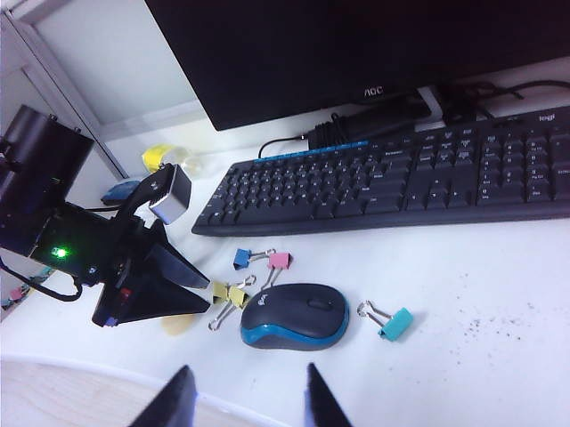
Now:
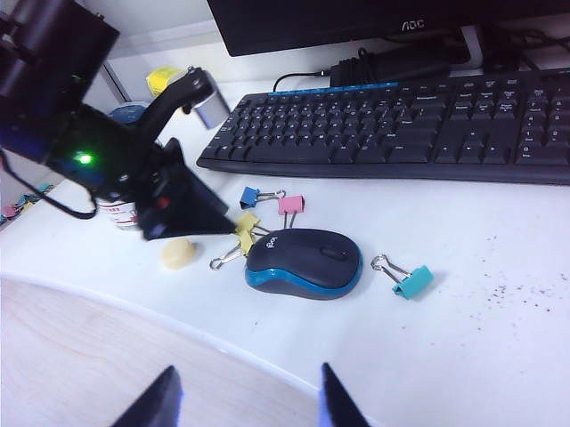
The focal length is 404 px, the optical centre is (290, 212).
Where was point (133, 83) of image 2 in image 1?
[129, 161]
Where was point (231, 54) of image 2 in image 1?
[217, 129]
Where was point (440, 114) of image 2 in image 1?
[407, 166]
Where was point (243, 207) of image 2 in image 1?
[237, 268]
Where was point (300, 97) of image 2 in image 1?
[282, 161]
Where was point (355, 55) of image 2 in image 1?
[329, 119]
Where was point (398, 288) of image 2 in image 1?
[382, 332]
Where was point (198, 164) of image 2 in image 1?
[193, 231]
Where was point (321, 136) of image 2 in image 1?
[303, 195]
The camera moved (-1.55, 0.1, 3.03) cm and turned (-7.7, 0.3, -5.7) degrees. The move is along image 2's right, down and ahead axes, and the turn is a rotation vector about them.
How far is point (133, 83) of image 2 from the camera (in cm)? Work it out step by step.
In image 1: (129, 161)
Lens distortion: small
Corrected for the turn = (129, 161) rotated by (7.7, -0.3, 5.7) degrees = (131, 88)
Disparity in y = 88 - 83 = 5 px, too small to triangulate
Depth by eye ≈ 90.0 cm
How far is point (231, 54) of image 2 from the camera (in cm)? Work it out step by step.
In image 1: (217, 129)
Lens distortion: small
Corrected for the turn = (217, 129) rotated by (7.7, -0.3, 5.7) degrees = (224, 63)
Disparity in y = 63 - 54 = 9 px, too small to triangulate
Depth by eye ≈ 58.6 cm
